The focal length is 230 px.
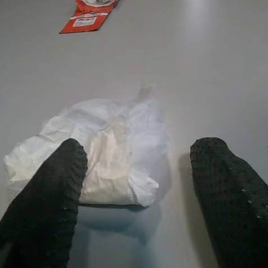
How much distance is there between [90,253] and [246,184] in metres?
0.06

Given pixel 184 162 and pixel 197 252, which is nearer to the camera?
pixel 197 252

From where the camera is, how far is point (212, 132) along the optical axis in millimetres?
127

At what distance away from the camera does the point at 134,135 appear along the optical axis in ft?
0.37

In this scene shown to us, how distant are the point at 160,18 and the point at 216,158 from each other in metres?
0.22

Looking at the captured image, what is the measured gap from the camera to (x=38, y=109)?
6.26 inches

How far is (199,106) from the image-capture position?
0.14 meters

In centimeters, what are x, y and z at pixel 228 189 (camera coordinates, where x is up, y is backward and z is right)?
(-1.7, -7.1, 2.9)

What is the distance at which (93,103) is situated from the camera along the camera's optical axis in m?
0.12

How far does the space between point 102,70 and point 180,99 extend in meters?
0.08

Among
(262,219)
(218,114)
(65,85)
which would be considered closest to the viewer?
(262,219)

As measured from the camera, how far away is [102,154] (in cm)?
10.2

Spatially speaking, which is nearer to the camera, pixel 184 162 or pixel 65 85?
pixel 184 162

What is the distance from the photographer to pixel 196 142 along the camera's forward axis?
0.10 m

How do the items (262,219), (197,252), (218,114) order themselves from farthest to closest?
(218,114) > (197,252) > (262,219)

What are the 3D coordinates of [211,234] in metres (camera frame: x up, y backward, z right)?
(-0.039, -0.089, 0.030)

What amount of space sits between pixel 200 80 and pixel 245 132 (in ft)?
0.18

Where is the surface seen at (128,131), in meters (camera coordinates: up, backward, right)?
(0.001, -0.112, -0.003)

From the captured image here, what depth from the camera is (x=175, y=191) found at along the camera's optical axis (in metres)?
0.10

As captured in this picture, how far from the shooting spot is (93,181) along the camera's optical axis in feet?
0.32

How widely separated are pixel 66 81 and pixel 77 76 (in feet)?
0.03

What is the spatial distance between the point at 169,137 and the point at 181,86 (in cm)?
5.1

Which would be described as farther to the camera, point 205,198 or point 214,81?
point 214,81
